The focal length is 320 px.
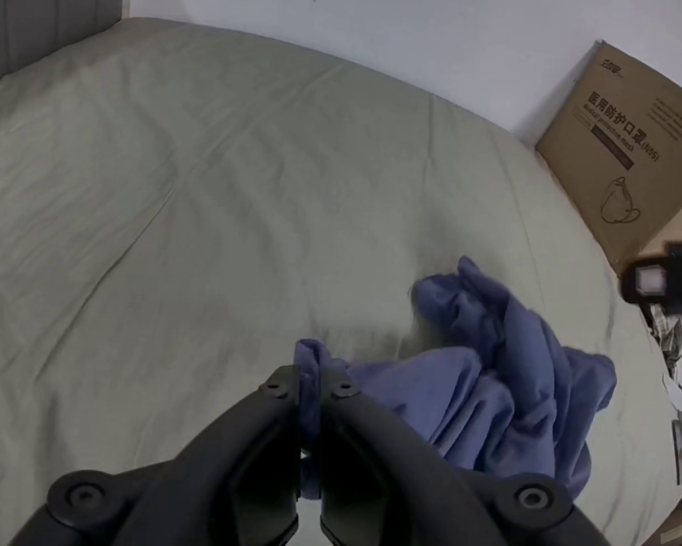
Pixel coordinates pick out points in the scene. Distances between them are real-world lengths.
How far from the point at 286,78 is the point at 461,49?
58.6 centimetres

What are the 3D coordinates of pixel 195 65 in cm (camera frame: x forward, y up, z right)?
(47.3, 39.8, -27.8)

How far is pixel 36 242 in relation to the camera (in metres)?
0.192

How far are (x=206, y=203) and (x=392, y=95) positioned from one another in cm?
59.5

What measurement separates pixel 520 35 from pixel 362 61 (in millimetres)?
519

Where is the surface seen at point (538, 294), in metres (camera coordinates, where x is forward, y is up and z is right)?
(0.410, -0.039, 0.290)

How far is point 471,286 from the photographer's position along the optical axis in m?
0.307

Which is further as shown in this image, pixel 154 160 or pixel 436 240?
pixel 436 240

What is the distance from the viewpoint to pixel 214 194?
11.91 inches

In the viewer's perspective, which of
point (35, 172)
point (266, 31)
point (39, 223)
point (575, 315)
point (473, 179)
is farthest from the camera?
point (266, 31)

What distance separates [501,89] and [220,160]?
3.131 feet

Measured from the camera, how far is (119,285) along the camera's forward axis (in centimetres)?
21.2

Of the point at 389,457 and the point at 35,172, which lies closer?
the point at 389,457

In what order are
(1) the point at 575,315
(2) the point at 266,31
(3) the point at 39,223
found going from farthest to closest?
(2) the point at 266,31
(1) the point at 575,315
(3) the point at 39,223

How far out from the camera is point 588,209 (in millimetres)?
726

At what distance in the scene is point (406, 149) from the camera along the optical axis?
1.696ft

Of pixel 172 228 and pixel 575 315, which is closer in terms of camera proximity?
pixel 172 228

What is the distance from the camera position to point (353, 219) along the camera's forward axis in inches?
14.00

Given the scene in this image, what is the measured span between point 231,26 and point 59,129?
27.62 inches

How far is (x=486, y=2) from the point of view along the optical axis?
2.011 feet

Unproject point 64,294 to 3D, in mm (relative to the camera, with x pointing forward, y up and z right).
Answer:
(186, -25, -218)

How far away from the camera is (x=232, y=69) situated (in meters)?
0.502

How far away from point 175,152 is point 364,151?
0.905 ft
